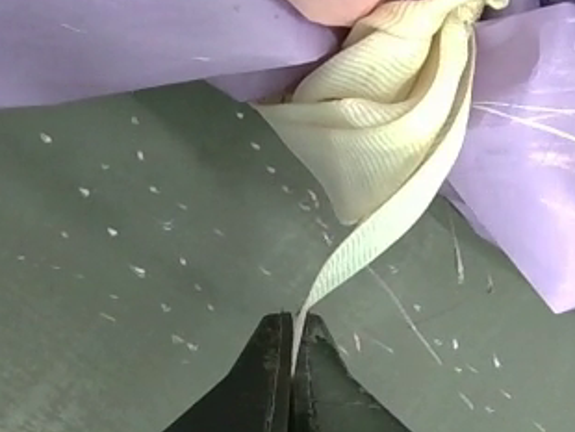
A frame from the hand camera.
point [49, 78] range from camera:
111 mm
camera-to-point [483, 8] distance:
114 mm
Euclidean distance point [279, 345] to the ribbon at [401, 110]:
44 mm
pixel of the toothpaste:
Not visible
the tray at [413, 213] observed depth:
Not in frame
